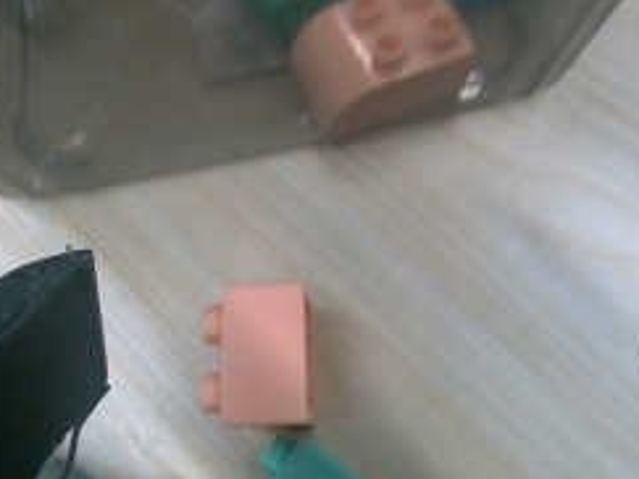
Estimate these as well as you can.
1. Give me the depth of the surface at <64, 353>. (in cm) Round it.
I'd say 8 cm.
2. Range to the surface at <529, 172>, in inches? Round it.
That's 7 in.
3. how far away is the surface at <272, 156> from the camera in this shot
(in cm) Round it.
Approximately 18 cm.
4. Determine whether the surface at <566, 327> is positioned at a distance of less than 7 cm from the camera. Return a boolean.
false
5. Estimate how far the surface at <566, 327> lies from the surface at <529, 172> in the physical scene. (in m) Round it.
approx 0.05 m
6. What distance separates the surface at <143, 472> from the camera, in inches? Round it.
It's 6 in away.
